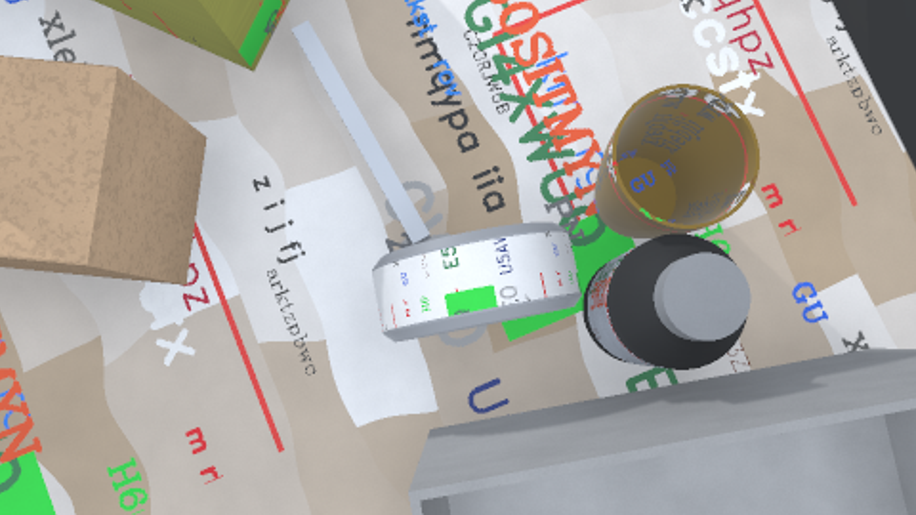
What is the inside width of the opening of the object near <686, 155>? About 5.3 cm
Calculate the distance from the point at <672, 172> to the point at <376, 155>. About 14.1 cm
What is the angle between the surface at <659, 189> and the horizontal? About 0°
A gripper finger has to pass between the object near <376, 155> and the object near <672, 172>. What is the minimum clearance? About 7.8 cm
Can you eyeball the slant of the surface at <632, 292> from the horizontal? About 59°
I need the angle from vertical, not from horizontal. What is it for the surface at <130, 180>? About 0°
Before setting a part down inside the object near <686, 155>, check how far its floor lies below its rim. About 8.5 cm
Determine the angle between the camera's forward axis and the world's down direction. About 6°
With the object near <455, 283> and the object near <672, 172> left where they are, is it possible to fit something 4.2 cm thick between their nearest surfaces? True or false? False
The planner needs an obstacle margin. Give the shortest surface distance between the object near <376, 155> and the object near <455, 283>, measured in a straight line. About 0.8 cm
